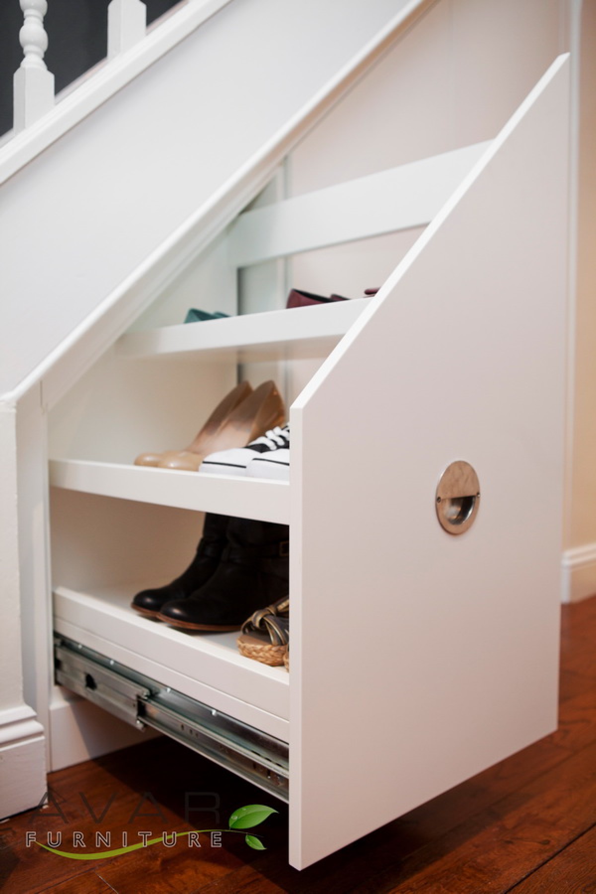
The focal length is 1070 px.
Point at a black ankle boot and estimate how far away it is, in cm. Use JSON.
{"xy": [238, 579], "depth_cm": 184.8}
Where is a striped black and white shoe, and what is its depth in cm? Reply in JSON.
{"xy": [247, 453], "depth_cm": 172.2}
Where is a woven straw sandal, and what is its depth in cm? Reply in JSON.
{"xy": [266, 634], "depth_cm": 168.4}
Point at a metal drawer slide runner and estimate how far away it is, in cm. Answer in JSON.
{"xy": [173, 715], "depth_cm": 166.7}
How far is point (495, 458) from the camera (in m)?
1.665
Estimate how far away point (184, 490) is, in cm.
166.5
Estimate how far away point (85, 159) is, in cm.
177.6
